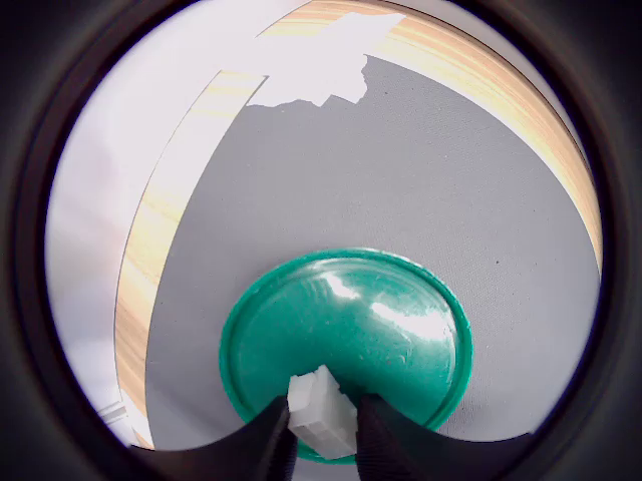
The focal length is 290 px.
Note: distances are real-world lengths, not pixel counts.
(1) What's the length of the vector from the point at x=232, y=358 to the point at x=314, y=270? No need to be exact. Say it as you would aloud.
Solution: Four centimetres.
(2) Along the viewing direction, how far away is the green lid near x=352, y=340? No need to be exact. Say it as you would aloud.
Solution: Eight centimetres.
(3) Let me know whether the point at x=232, y=358 is farther from the camera than 10 centimetres. (yes/no)
Solution: No.
(4) How far into the scene is the point at x=445, y=278, counting from the camera? No need to be exact. Say it as you would aloud.
Solution: Eight centimetres.
(5) Determine whether the point at x=314, y=270 is located at a distance greater than 13 centimetres from the camera. (yes/no)
Solution: No.
(6) Looking at this photo, what's the depth of the point at x=134, y=259? No need to be exact. Say it as you would aloud.
Solution: Ten centimetres.
(7) Checking: how far is the point at x=131, y=357 from my camera right now? No need to be exact. Say it as you would aloud.
Solution: Ten centimetres.
(8) Distance of the point at x=508, y=286 from the lens? No need to be exact. Say it as you would aloud.
Solution: Eight centimetres.
